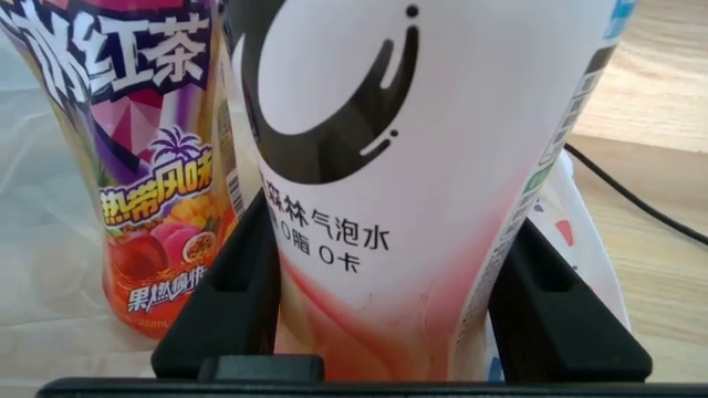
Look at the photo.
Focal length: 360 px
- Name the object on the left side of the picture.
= It is a bottle of iced black tea with a colorful, fruit-covered label.
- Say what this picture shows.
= A close-up of a black gripper around a white and pink sparkling water container, with a colorful drink bottle beside it.
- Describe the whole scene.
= A white and pink drink container with Chinese text and a bold black design fills the middle of the view, between the black fingers of a gripper. A purple and orange drink bottle lies to the left on a pale, plastic-like surface. Behind them on the right are a white item with small colored marks, a light wood surface and a thin black cable.
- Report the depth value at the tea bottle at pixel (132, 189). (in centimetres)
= 12.2
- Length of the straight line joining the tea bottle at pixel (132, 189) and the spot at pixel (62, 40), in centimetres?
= 4.7
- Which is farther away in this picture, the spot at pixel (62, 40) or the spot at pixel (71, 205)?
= spot at pixel (71, 205)
